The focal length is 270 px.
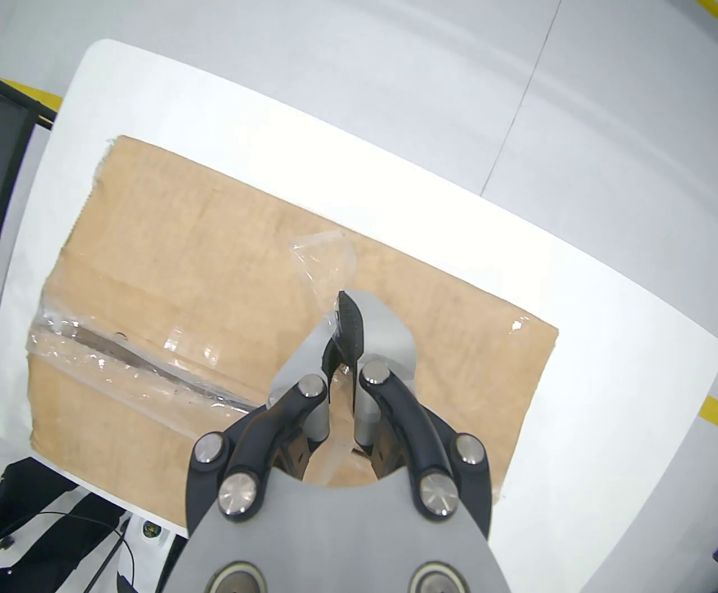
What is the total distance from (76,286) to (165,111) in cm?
28.0

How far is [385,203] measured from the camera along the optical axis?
328 millimetres

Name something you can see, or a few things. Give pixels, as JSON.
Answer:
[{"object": "clear sealing tape", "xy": [139, 359]}]

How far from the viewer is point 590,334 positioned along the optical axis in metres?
0.338

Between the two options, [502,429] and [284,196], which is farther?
[284,196]

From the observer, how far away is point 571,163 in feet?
2.893

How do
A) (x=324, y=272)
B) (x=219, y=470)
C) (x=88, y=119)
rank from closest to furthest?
(x=219, y=470) → (x=324, y=272) → (x=88, y=119)

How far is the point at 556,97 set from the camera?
87.2cm

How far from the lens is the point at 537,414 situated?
34.8cm

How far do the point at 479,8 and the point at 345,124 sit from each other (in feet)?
2.182

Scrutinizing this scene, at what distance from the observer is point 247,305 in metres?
0.172

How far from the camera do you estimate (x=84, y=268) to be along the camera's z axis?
0.165 m

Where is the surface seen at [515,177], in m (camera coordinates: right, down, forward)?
(0.558, -0.399, 0.880)

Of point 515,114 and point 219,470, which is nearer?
point 219,470

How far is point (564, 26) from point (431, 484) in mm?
1515

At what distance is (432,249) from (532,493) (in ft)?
1.167

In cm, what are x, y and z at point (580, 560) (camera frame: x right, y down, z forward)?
(34.5, 39.0, 36.1)

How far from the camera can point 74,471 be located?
0.181 metres
